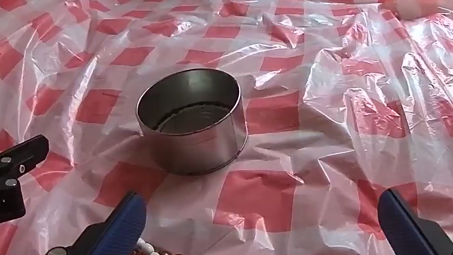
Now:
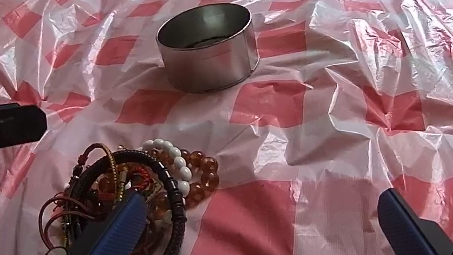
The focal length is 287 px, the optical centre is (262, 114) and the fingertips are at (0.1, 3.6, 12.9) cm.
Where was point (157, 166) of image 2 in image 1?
out of view
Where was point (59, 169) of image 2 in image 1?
[39, 251]
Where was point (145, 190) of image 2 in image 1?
out of view
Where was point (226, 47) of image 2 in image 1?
[212, 133]
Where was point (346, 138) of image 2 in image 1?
[335, 254]
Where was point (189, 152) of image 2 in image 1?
[171, 254]
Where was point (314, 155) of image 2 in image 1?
out of view
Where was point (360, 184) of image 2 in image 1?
out of view
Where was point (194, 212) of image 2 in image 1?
out of view
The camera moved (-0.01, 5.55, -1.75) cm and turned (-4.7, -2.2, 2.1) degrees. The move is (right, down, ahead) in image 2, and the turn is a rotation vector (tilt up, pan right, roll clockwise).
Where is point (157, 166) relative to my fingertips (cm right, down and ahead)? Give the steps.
Match in image 1: out of view, so can't triangulate
Depth ~ 15.7 cm
Right of the camera ~ -6.1 cm
Down from the camera ~ 3.0 cm
Offset = (right, down, depth) - fingertips = (-6.1, 3.0, 15.7) - (0.1, 3.6, 12.9) = (-6.2, -0.6, 2.8) cm
Between the fingers? no
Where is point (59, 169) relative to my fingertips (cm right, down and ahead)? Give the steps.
Match in image 1: (39, 251)
Lens distortion: too large to triangulate
Depth ~ 18.1 cm
Right of the camera ~ -15.9 cm
Down from the camera ~ 4.3 cm
Offset = (right, down, depth) - fingertips = (-15.9, 4.3, 18.1) - (0.1, 3.6, 12.9) = (-16.0, 0.7, 5.2) cm
Between the fingers? no
